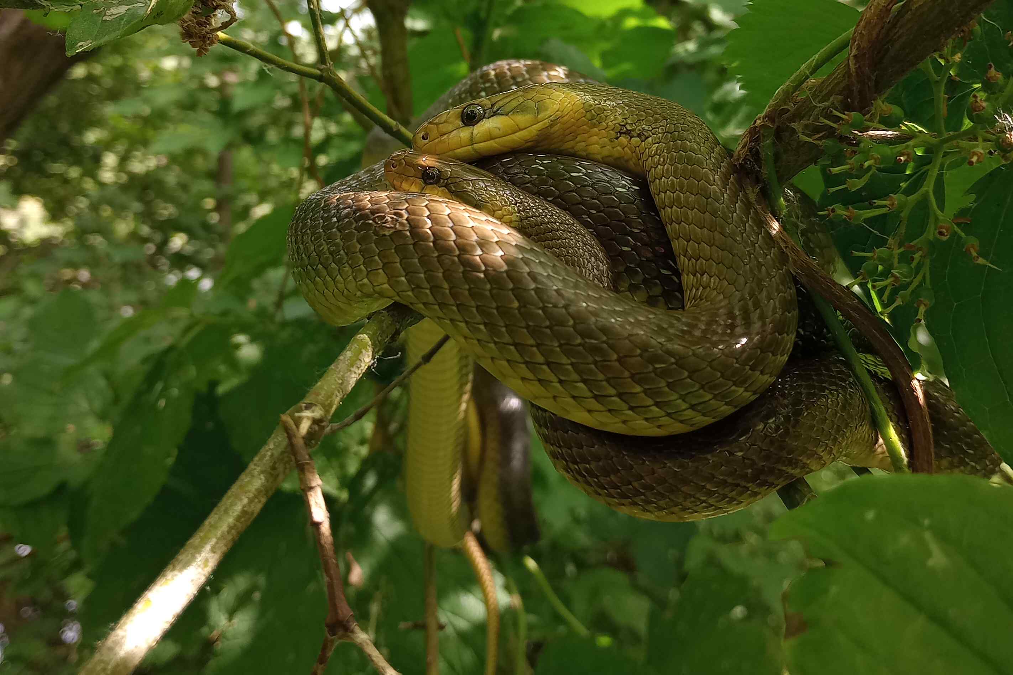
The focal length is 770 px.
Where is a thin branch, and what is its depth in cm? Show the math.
Position in the image: (866, 330)
Opposite edges: (757, 186), (933, 462)
Size in pixels = √((933 − 757)² + (462 − 186)²) = 327 px
Real size ≈ 7.9 cm
Distance = focal length × real size / size in pixels = 770 × 7.9 / 327 = 18.6 cm
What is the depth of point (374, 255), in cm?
18.9
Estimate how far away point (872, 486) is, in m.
0.123
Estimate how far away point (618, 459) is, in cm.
20.0
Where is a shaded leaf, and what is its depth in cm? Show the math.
Position in the image: (150, 436)
Opposite edges: (83, 554), (213, 325)
Size in pixels = √((213 − 83)² + (554 − 325)²) = 263 px
Real size ≈ 9.7 cm
Distance = focal length × real size / size in pixels = 770 × 9.7 / 263 = 28.4 cm
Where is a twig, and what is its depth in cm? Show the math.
Position in the image: (848, 355)
Opposite edges: (769, 127), (897, 470)
Size in pixels = √((897 − 769)² + (470 − 127)²) = 366 px
Real size ≈ 8.9 cm
Distance = focal length × real size / size in pixels = 770 × 8.9 / 366 = 18.7 cm
